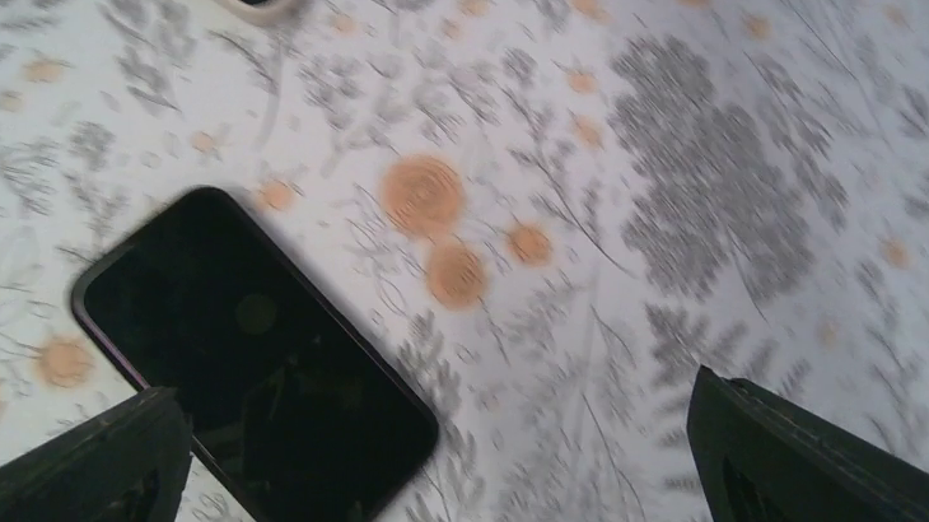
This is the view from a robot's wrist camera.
best vertical move in the frame to get closer to the case @ column 266, row 13: up
The gripper is, relative to the case @ column 266, row 13 in this image, on the right.
To line up with the gripper, the phone @ column 205, row 315 should be shifted sideways, as seen in the image, to the right.
Along the image's vertical axis, the case @ column 266, row 13 is displaced from the phone @ column 205, row 315 in this direction: up.
